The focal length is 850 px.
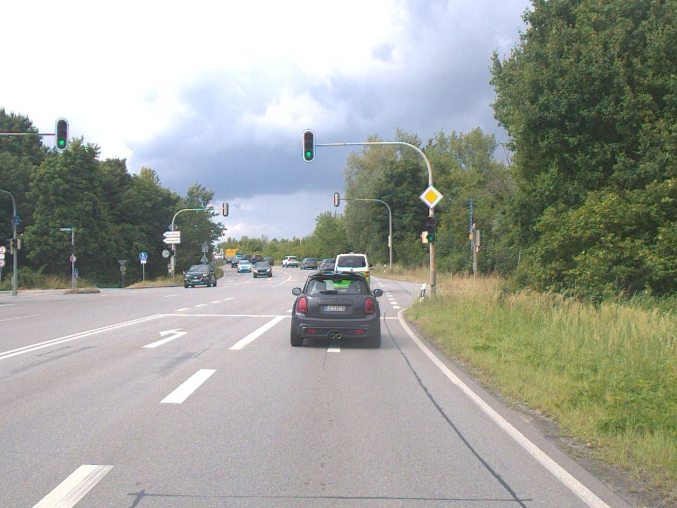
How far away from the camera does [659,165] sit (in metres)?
23.6

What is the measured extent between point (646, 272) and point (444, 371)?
13.3 m

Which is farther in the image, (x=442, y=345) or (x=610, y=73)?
(x=610, y=73)

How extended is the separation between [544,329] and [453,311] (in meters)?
7.11

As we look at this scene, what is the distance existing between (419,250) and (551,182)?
139 feet

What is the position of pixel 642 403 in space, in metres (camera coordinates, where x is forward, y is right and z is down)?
(8.81, 3.13, 1.46)

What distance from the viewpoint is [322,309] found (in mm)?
15299

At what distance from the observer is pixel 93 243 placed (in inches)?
2679

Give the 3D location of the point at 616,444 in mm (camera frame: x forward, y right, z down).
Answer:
(7370, 2393, 1562)

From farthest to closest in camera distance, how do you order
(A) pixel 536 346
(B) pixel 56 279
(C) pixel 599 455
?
(B) pixel 56 279
(A) pixel 536 346
(C) pixel 599 455

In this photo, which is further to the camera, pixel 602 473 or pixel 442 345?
pixel 442 345

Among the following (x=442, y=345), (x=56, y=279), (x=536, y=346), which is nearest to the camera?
(x=536, y=346)

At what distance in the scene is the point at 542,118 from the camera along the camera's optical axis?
2574 cm

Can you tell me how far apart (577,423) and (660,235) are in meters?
15.9

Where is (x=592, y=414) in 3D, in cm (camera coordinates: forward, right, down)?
(868, 258, 155)

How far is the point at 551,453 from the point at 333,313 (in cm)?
852

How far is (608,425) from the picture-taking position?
792 cm

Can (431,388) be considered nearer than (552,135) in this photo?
Yes

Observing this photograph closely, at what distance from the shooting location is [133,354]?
14374mm

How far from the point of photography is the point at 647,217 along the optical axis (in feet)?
77.4

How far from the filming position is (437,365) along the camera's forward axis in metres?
13.4

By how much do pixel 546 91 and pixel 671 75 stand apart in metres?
3.46

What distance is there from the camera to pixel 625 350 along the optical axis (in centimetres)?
1266
